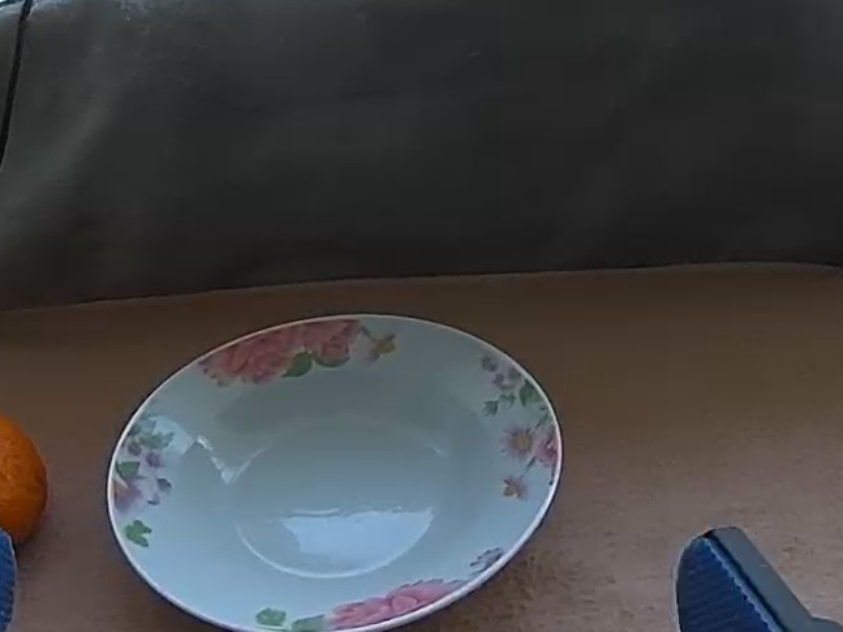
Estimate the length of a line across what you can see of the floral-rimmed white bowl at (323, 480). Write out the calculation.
Physical size ≈ 17.7 cm
Edge pixels: (111, 520), (557, 435)
Size in the image = √((557 - 111)² + (520 - 435)²) = 454 px
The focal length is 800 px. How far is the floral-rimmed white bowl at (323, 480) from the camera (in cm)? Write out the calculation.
Depth = focal length · physical size / size in the image = 800 · 17.7 / 454 = 31.2 cm
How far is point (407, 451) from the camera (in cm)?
34.3
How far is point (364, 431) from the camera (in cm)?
35.6
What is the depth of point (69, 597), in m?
0.295
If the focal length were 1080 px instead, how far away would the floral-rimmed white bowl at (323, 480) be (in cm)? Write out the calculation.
Depth = focal length · physical size / size in the image = 1080 · 17.7 / 454 = 42.1 cm
